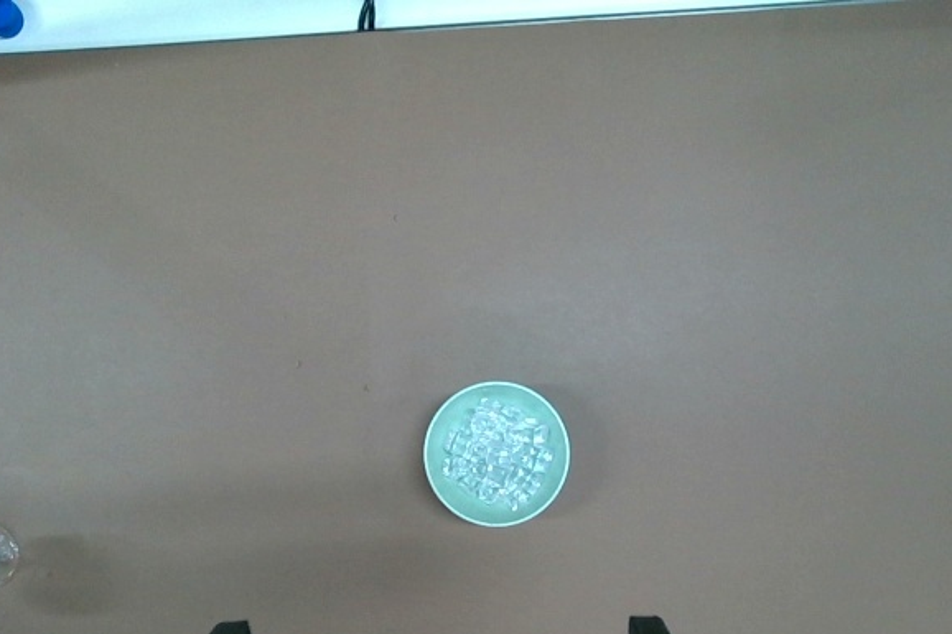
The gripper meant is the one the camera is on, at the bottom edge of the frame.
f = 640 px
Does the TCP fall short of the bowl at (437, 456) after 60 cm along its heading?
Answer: no
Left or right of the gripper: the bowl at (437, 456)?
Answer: left
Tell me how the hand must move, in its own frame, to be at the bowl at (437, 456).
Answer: 2.9 cm left, 4.9 cm down, 44.5 cm forward
